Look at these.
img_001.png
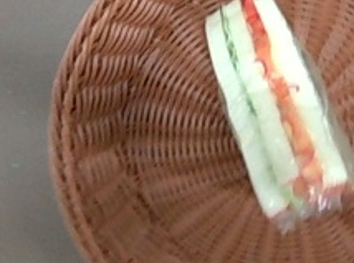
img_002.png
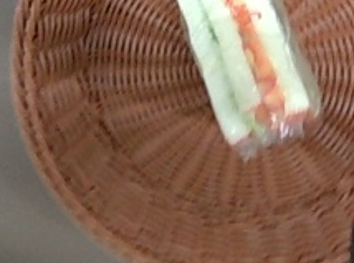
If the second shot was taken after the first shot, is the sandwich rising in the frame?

yes

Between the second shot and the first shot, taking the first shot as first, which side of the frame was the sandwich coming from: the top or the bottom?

the bottom

